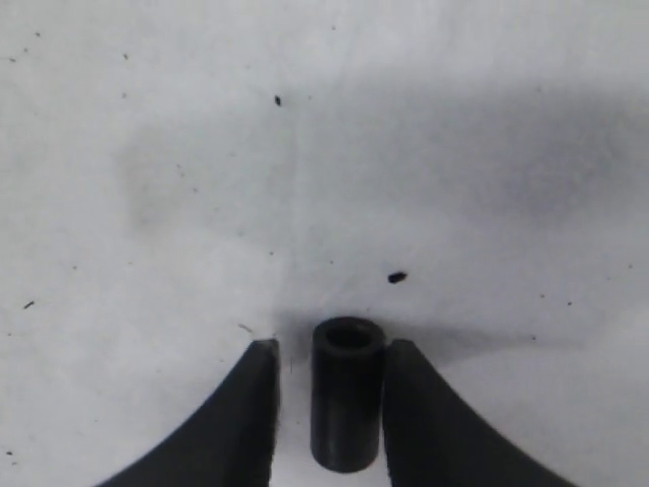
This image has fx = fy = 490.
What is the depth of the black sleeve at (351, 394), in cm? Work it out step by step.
Real size ≈ 1.5 cm
Opposite edges: (312, 394), (380, 395)
Size in the image = √((380 - 312)² + (395 - 394)²) = 68 px
Distance from the camera = focal length · real size / size in the image = 490 · 1.5 / 68 = 10.8 cm
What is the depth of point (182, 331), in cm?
13.4
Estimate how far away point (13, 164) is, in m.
0.118
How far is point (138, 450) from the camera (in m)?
0.152
